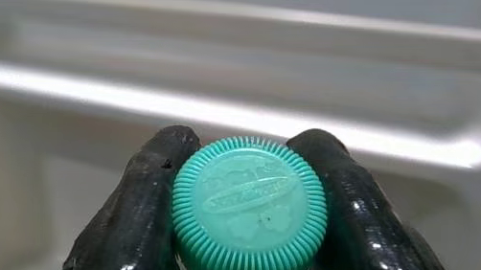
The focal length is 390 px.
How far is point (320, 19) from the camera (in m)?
0.14
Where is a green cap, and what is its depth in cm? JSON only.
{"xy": [250, 200], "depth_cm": 7.2}
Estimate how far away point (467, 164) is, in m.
0.14
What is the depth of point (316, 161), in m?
0.08
